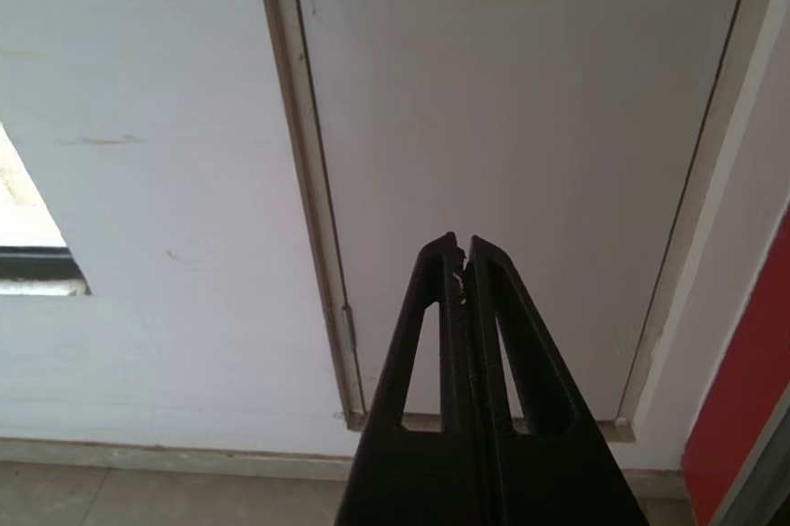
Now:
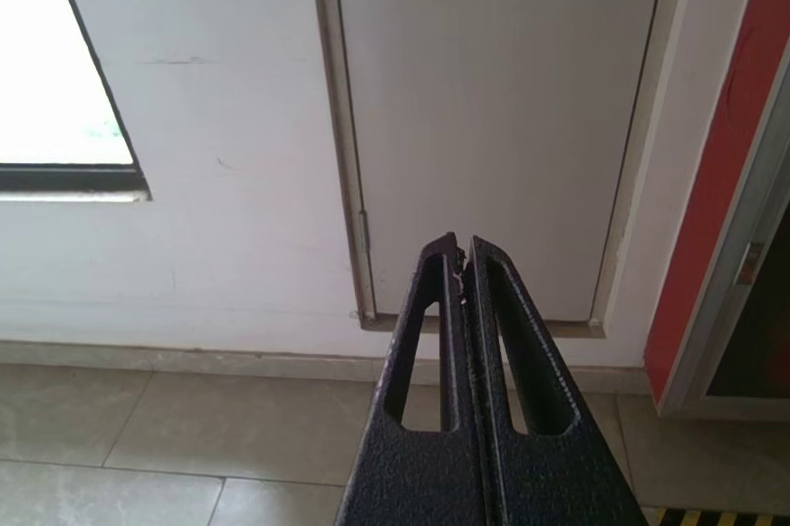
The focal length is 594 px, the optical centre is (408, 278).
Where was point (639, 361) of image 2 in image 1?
[674, 464]
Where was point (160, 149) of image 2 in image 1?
[93, 240]
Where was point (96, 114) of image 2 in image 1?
[18, 193]
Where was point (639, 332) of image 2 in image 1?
[677, 436]
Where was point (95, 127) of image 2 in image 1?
[19, 207]
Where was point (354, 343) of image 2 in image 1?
[340, 443]
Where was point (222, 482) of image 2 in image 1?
out of view
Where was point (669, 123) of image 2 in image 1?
[729, 215]
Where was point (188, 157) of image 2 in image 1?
[130, 249]
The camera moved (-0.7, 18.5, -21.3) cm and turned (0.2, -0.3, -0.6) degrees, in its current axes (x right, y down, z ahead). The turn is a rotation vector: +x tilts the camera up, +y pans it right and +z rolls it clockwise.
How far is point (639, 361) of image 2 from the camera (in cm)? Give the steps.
Match in image 1: (674, 464)
Lens distortion: small
Without the rotation = (674, 464) rotated by (-0.2, 0.3, 0.6) degrees = (676, 470)
Disparity in y = 470 − 361 = 109 px
Pixels from centre = 470 − 278 = 192 px
Depth = (focal length × move down − pixels from centre × move ahead) / disparity = (594 × 18.5 − 192 × (-21.3)) / 109 = (10989 − (-4089.6)) / 109 = 15078.6 / 109 = 138.3 cm
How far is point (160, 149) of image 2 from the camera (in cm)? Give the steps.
Match in image 1: (93, 240)
Lens distortion: small
Without the rotation = (93, 240) rotated by (-0.2, 0.3, 0.6) degrees = (97, 239)
Disparity in y = 239 − 149 = 90 px
Pixels from centre = 239 − 278 = -39 px
Depth = (focal length × move down − pixels from centre × move ahead) / disparity = (594 × 18.5 − (-39) × (-21.3)) / 90 = (10989 − 830.7) / 90 = 10158.3 / 90 = 112.9 cm
